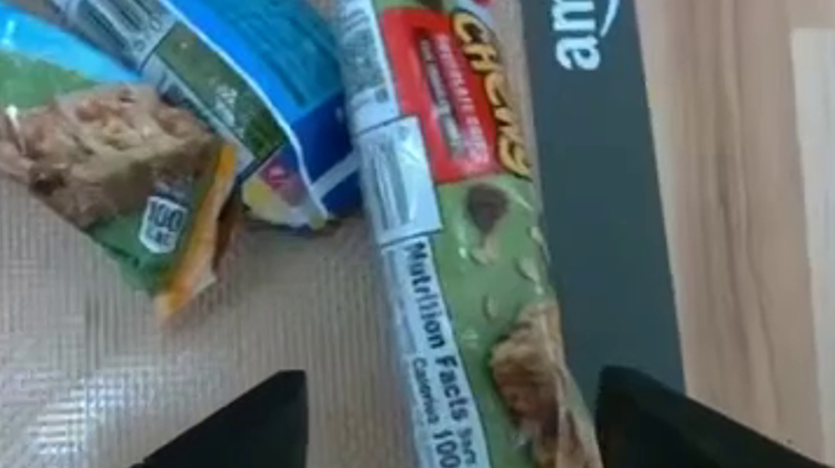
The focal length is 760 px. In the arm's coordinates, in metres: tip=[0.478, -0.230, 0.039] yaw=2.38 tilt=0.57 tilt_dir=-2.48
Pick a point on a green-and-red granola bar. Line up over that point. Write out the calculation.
Green-and-red granola bar: pixel (459, 291)
Going straight down, the gripper lands at: (445, 409)
Gap right in the picture ~ 0.003 m
Gap up in the picture ~ 0.019 m
Picture right, in the arm's axes = (cos(yaw), sin(yaw)) = (cos(2.38), sin(2.38)) = (-0.724, 0.690)
Picture up, in the arm's axes = (-sin(yaw), cos(yaw)) = (-0.690, -0.724)
Move = gap right * picture right + gap up * picture up = 0.003 * (-0.724, 0.690) + 0.019 * (-0.690, -0.724) = (-0.015, -0.012) m
Goal = tip + move = (0.478, -0.230) + (-0.015, -0.012) = (0.463, -0.242) m
Length of the move = sqrt((-0.015)**2 + (-0.012)**2) = 0.019 m
Lined up before the move (within 0.02 m)? 0.019 < 0.02, so yes
